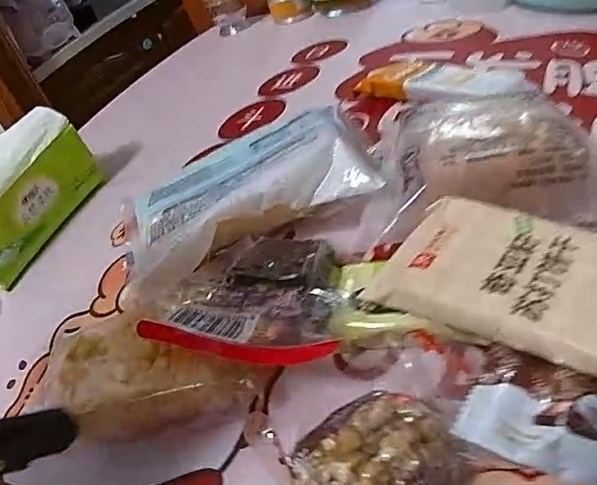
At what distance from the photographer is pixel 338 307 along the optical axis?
0.20 metres

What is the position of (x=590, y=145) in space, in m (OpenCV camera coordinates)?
(0.135, -0.055, 0.210)

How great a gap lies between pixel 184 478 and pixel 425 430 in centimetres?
10.6

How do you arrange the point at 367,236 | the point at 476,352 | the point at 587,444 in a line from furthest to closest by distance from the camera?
the point at 367,236 → the point at 476,352 → the point at 587,444

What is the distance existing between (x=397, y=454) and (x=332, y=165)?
0.15 meters

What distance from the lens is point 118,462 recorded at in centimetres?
20.4

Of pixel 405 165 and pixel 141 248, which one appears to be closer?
pixel 405 165

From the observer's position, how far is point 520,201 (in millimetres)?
203

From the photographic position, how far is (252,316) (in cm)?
20.4

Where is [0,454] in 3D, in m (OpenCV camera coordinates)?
(-0.103, 0.062, 0.136)

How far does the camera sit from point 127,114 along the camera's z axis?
55.9cm

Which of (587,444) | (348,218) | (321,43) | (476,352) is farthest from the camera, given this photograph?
(321,43)

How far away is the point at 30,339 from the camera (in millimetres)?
301

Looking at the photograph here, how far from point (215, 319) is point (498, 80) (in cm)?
24.2

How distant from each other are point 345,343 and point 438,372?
38 millimetres

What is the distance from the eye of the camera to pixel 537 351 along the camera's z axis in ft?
0.48

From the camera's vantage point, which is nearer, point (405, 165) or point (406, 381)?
point (406, 381)

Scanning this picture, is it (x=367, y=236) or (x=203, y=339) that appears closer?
(x=203, y=339)

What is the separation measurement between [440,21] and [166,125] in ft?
0.95

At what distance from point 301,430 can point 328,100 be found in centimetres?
28.2

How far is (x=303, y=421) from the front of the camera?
0.617ft

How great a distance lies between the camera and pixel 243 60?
0.55 metres

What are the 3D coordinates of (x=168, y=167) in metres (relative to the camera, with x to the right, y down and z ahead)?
(-0.106, -0.065, 0.401)
